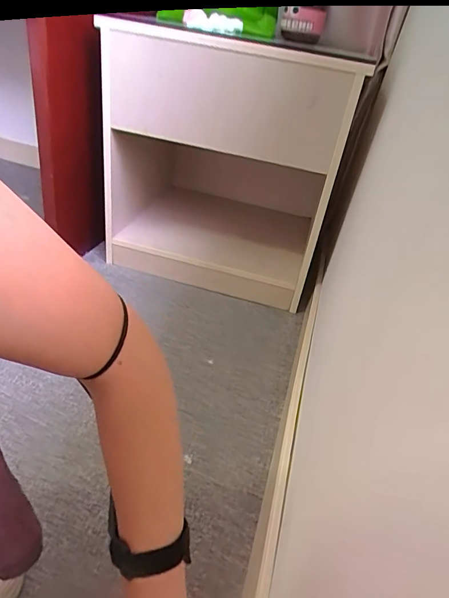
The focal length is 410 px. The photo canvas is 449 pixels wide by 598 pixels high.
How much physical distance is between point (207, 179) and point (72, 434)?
923 millimetres

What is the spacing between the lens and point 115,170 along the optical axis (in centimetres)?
105.3

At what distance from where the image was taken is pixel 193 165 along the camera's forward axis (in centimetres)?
132.0

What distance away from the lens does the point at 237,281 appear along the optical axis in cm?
105.2

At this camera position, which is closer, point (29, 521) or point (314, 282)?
point (29, 521)

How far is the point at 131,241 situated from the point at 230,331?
38.0 cm

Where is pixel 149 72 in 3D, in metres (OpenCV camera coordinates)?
(-0.169, -0.512, 0.936)

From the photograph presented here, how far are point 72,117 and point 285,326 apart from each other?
73.1 centimetres

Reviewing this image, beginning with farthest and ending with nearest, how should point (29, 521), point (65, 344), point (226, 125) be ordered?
1. point (226, 125)
2. point (29, 521)
3. point (65, 344)

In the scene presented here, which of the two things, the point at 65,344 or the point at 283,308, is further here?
the point at 283,308

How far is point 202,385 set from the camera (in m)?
0.801

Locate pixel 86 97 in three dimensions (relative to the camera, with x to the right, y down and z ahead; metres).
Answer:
(-0.320, -0.468, 0.960)

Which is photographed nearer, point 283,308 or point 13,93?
point 13,93

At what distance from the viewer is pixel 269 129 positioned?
2.831 ft

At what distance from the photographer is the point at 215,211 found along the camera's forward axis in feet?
4.517

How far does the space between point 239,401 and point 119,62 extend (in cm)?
82.7

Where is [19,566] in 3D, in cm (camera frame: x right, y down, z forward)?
(-17.4, 22.8, 35.2)

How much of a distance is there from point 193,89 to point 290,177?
11.08 inches

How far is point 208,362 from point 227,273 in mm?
276

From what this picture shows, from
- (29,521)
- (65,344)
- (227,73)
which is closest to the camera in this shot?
(65,344)

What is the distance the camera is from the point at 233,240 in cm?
125.4

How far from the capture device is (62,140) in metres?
1.051

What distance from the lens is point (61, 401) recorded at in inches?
28.52
